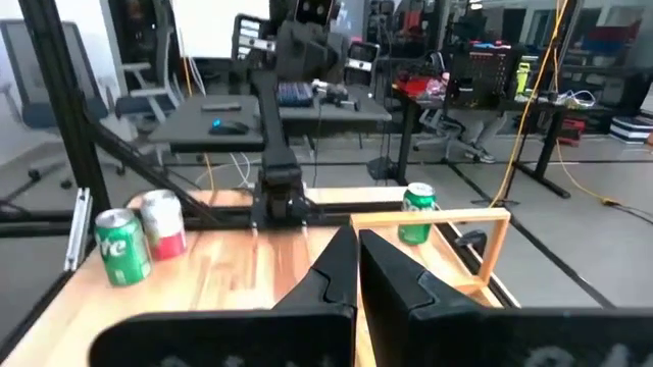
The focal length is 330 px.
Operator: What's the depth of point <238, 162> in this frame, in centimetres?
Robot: 299.8 cm.
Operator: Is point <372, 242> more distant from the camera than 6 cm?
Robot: Yep.
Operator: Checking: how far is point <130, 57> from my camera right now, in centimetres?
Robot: 314.7 cm.
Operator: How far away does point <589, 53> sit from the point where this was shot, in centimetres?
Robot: 394.9 cm.
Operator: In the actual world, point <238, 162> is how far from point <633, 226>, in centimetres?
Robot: 315.7 cm.
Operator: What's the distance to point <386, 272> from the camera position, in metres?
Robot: 0.073 m.
